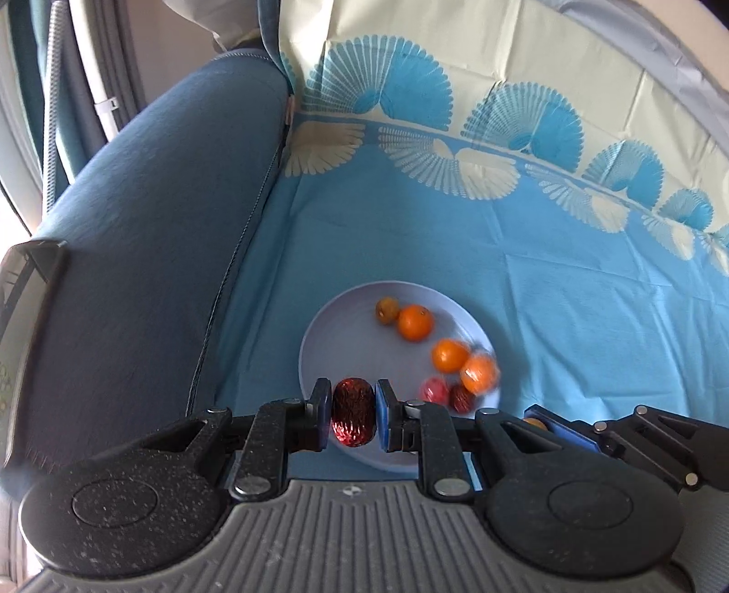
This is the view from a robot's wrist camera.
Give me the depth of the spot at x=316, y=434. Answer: about 9.9 cm
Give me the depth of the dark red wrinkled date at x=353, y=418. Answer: about 13.1 cm
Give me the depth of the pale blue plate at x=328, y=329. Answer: about 32.9 cm
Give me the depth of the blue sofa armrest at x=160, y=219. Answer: about 23.8 cm
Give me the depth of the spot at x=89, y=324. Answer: about 16.9 cm
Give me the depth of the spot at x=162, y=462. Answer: about 6.1 cm
